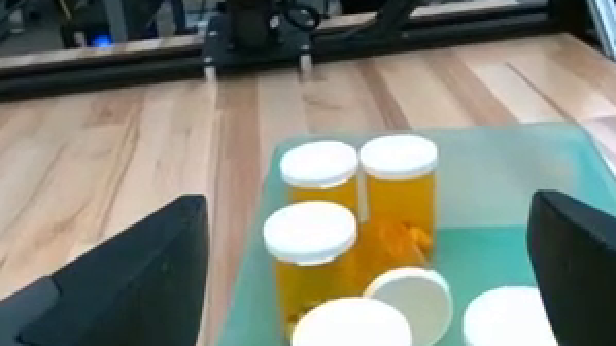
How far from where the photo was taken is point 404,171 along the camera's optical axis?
0.379 metres

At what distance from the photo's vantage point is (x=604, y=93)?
61.8 cm

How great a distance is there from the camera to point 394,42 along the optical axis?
0.773m

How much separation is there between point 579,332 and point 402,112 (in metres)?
0.538

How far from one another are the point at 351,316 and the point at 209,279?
6.68 inches

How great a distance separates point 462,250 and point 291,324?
12.9 centimetres

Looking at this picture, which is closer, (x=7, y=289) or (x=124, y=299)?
(x=124, y=299)

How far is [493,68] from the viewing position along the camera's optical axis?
701 mm

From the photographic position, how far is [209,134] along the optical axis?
0.614 meters

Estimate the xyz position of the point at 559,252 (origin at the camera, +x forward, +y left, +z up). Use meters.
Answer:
(0.096, -0.036, -0.011)

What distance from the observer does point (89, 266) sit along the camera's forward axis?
0.080 m

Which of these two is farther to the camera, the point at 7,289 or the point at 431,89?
the point at 431,89

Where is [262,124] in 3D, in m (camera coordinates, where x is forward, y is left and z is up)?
(0.628, 0.042, 0.046)

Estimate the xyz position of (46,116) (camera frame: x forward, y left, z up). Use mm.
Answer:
(701, 275, 60)

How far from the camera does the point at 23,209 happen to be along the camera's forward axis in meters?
0.521

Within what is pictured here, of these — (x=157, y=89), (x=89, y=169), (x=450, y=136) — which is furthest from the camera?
(x=157, y=89)

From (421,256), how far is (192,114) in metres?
0.336

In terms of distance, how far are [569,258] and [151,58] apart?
29.54 inches

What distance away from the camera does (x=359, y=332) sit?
0.262 metres

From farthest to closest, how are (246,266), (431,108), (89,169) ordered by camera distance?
(431,108) → (89,169) → (246,266)

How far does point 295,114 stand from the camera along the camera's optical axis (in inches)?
25.21

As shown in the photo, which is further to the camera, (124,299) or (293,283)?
(293,283)
